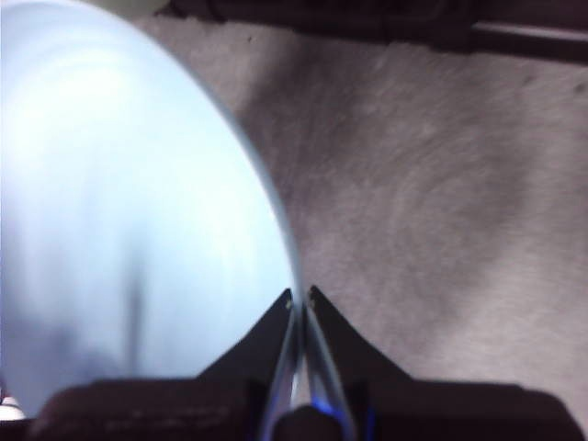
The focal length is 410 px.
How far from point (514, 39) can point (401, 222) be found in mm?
113

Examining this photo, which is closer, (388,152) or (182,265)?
(182,265)

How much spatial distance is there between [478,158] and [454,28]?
0.07 m

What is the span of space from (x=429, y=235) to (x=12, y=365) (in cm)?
22.4

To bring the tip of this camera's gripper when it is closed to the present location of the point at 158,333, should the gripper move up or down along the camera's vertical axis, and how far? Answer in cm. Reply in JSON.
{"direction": "down", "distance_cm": 2.2}

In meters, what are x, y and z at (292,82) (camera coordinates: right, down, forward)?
(-0.006, -0.097, 0.294)

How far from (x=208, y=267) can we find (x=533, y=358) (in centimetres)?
17.4

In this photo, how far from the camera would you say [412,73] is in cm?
25.2

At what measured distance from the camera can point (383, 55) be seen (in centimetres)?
26.1

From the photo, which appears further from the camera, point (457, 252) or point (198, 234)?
point (457, 252)

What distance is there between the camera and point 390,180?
25.6 cm

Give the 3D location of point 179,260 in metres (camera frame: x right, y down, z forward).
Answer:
(-0.049, 0.016, 0.165)

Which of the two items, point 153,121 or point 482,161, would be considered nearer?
point 153,121

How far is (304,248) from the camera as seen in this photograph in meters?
0.28

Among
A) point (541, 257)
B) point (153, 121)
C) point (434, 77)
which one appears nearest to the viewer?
point (153, 121)

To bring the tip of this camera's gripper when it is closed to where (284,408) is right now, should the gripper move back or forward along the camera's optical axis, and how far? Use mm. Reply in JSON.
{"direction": "back", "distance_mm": 34}

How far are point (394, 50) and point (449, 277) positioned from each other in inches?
5.58

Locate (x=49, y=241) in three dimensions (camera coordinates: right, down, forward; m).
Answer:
(-0.116, 0.010, 0.191)

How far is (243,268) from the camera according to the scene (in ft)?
0.50

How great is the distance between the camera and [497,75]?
0.23 metres

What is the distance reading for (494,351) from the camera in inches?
8.83

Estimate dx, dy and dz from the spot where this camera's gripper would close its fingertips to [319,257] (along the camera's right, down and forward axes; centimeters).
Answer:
(1.2, 0.0, 14.4)

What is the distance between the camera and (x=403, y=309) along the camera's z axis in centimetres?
24.9

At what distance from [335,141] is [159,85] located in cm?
14.8

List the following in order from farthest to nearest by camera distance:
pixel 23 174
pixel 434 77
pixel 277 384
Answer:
pixel 434 77
pixel 23 174
pixel 277 384

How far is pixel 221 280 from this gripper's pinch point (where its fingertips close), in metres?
0.04

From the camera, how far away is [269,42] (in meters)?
0.30
